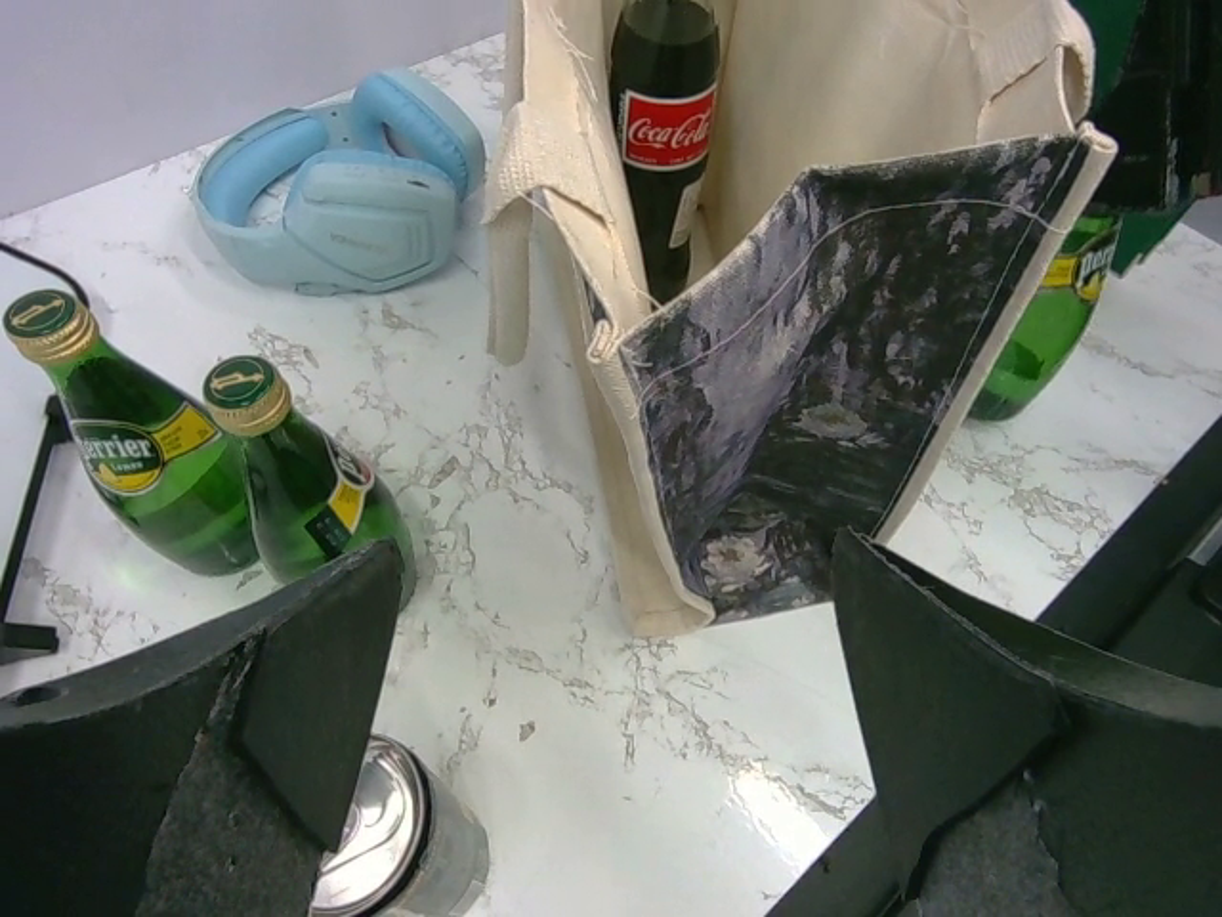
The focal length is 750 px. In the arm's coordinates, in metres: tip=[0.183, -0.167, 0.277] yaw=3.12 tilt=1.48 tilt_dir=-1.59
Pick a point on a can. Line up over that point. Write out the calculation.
Can: pixel (413, 845)
Where the gripper would land: (597, 802)
Error right in the image ~ -0.059 m
Error up in the image ~ -0.038 m
Image right, in the arm's axes = (cos(yaw), sin(yaw)) = (cos(3.12), sin(3.12)) = (-1.000, 0.022)
Image up, in the arm's axes = (-sin(yaw), cos(yaw)) = (-0.022, -1.000)
Move = error right * image right + error up * image up = -0.059 * (-1.000, 0.022) + (-0.038) * (-0.022, -1.000) = (0.060, 0.037) m
Goal = tip + move = (0.183, -0.167) + (0.060, 0.037) = (0.243, -0.130) m
Length of the move = sqrt(0.060**2 + 0.037**2) = 0.070 m
Lined up to begin with (within 0.02 m)? 0.070 >= 0.02, so no
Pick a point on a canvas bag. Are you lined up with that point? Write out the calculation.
Canvas bag: pixel (902, 176)
Where the gripper would land: (597, 802)
Error right in the image ~ 0.075 m
Error up in the image ~ 0.105 m
Image right, in the arm's axes = (cos(yaw), sin(yaw)) = (cos(3.12), sin(3.12)) = (-1.000, 0.022)
Image up, in the arm's axes = (-sin(yaw), cos(yaw)) = (-0.022, -1.000)
Move = error right * image right + error up * image up = 0.075 * (-1.000, 0.022) + 0.105 * (-0.022, -1.000) = (-0.077, -0.103) m
Goal = tip + move = (0.183, -0.167) + (-0.077, -0.103) = (0.106, -0.270) m
Length of the move = sqrt((-0.077)**2 + (-0.103)**2) = 0.129 m
Lined up (within 0.02 m)? 0.129 >= 0.02, so no
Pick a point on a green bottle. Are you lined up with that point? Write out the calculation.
Green bottle: pixel (1051, 329)
Where the gripper would land: (597, 802)
Error right in the image ~ 0.244 m
Error up in the image ~ 0.222 m
Image right, in the arm's axes = (cos(yaw), sin(yaw)) = (cos(3.12), sin(3.12)) = (-1.000, 0.022)
Image up, in the arm's axes = (-sin(yaw), cos(yaw)) = (-0.022, -1.000)
Move = error right * image right + error up * image up = 0.244 * (-1.000, 0.022) + 0.222 * (-0.022, -1.000) = (-0.249, -0.217) m
Goal = tip + move = (0.183, -0.167) + (-0.249, -0.217) = (-0.066, -0.384) m
Length of the move = sqrt((-0.249)**2 + (-0.217)**2) = 0.330 m
Lined up (within 0.02 m)? 0.330 >= 0.02, so no
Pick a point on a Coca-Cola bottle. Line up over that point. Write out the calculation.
Coca-Cola bottle: pixel (663, 48)
Where the gripper would land: (597, 802)
Error right in the image ~ 0.025 m
Error up in the image ~ 0.328 m
Image right, in the arm's axes = (cos(yaw), sin(yaw)) = (cos(3.12), sin(3.12)) = (-1.000, 0.022)
Image up, in the arm's axes = (-sin(yaw), cos(yaw)) = (-0.022, -1.000)
Move = error right * image right + error up * image up = 0.025 * (-1.000, 0.022) + 0.328 * (-0.022, -1.000) = (-0.032, -0.327) m
Goal = tip + move = (0.183, -0.167) + (-0.032, -0.327) = (0.151, -0.494) m
Length of the move = sqrt((-0.032)**2 + (-0.327)**2) = 0.329 m
Lined up to begin with (within 0.02 m)? 0.329 >= 0.02, so no
